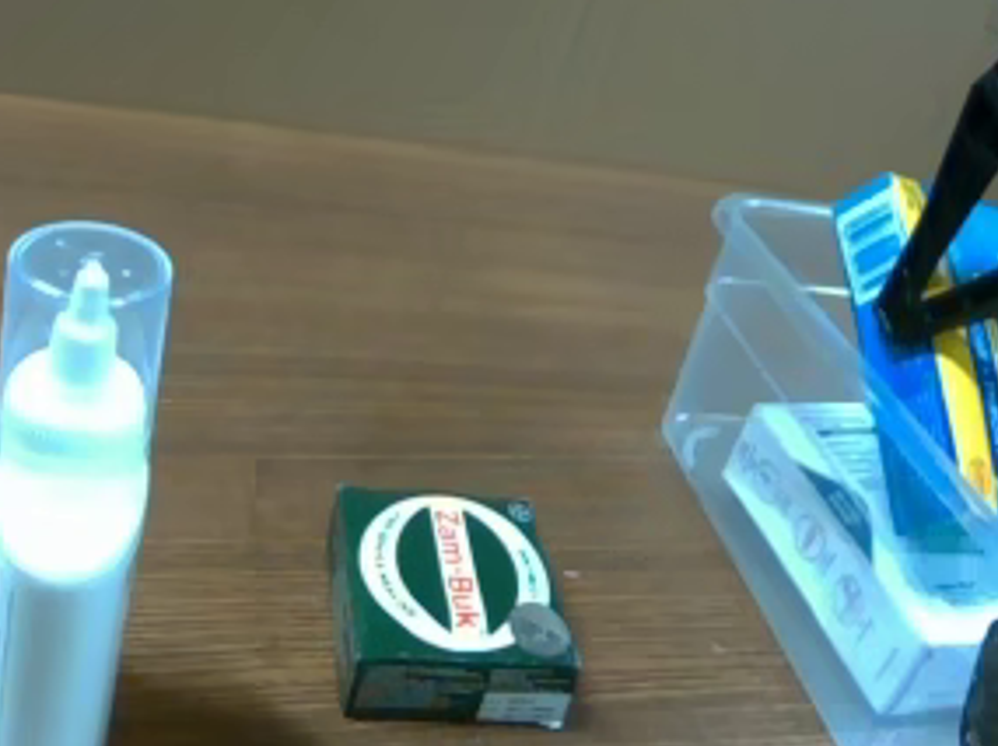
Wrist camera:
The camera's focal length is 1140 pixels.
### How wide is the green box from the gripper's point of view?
2.5 inches

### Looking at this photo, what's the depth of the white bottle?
8.0 inches

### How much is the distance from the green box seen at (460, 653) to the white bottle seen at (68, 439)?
5.5 inches

